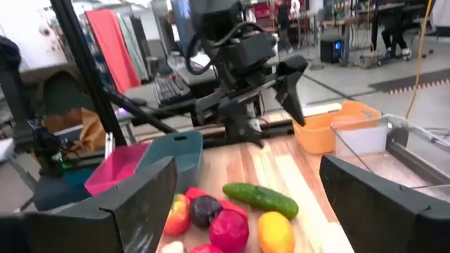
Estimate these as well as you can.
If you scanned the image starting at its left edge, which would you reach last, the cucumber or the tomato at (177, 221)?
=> The cucumber.
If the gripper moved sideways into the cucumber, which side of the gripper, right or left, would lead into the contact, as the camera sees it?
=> Right.
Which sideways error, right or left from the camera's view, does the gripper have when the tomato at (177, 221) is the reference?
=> Right.
